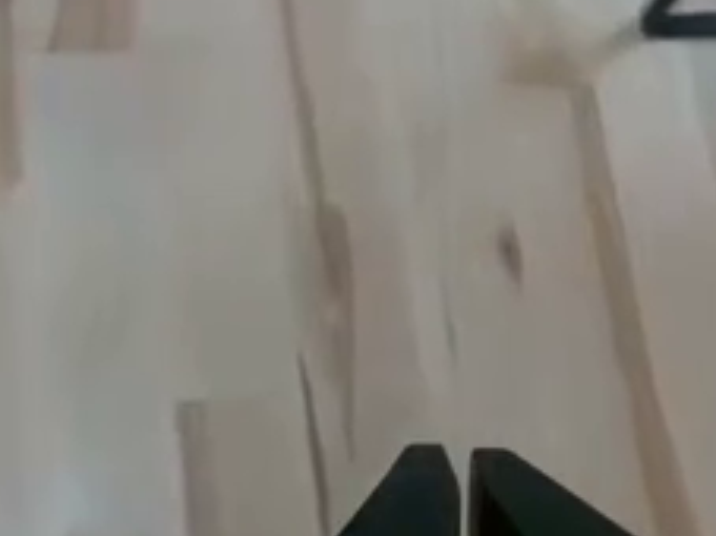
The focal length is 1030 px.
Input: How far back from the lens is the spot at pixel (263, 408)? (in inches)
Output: Its depth is about 13.8 inches.
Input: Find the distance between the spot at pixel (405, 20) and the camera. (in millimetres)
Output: I'd estimate 403 millimetres.
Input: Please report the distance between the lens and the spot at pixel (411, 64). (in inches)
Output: Estimated at 15.7 inches.
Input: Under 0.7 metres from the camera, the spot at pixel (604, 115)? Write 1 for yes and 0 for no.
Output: 1
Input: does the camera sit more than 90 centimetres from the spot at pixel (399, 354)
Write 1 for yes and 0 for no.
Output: 0
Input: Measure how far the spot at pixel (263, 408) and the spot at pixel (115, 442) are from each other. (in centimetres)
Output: About 5.0 centimetres apart.
